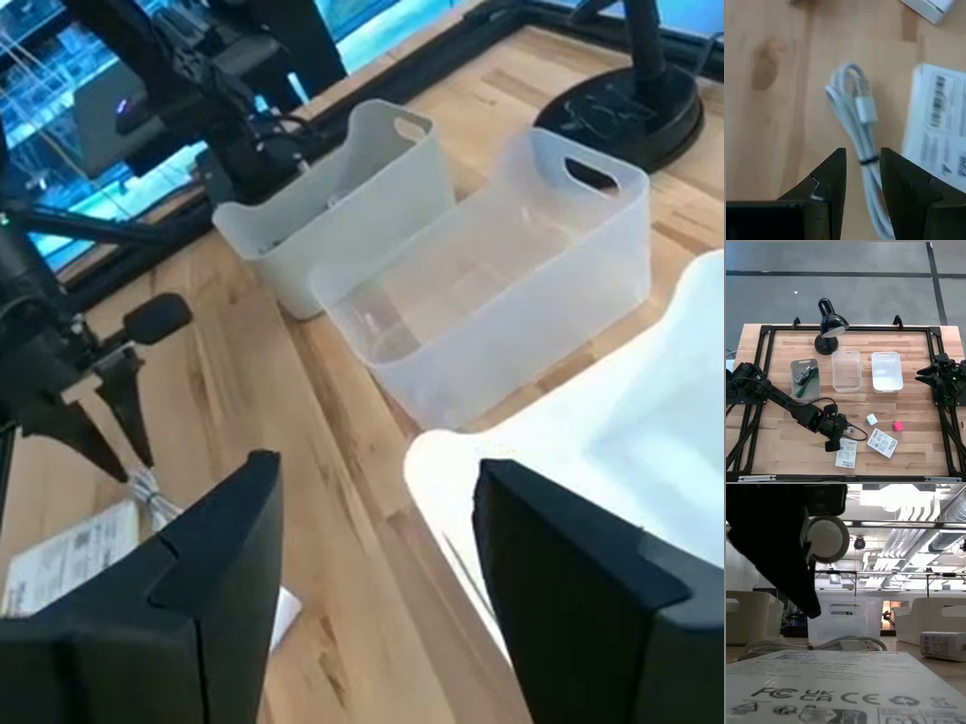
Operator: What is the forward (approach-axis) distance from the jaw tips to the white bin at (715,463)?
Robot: 188 millimetres.
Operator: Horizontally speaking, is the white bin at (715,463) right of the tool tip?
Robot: Yes.
